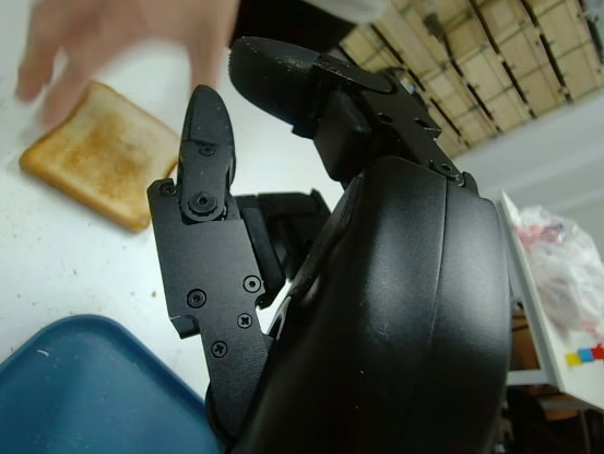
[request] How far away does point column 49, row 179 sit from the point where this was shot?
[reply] 21.6 cm
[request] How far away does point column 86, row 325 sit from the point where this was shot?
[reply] 20.0 cm
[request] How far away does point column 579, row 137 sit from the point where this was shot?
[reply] 308.3 cm
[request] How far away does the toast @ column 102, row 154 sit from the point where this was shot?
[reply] 24.5 cm
